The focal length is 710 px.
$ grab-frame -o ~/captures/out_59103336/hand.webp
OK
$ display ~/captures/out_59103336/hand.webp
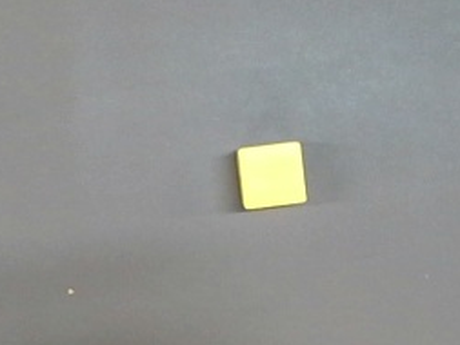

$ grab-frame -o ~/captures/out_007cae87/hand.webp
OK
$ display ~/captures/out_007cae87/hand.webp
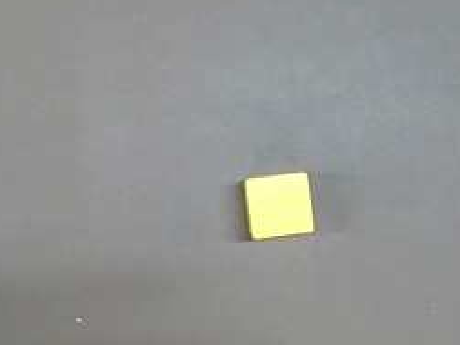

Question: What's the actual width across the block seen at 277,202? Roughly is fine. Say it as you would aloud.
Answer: two inches

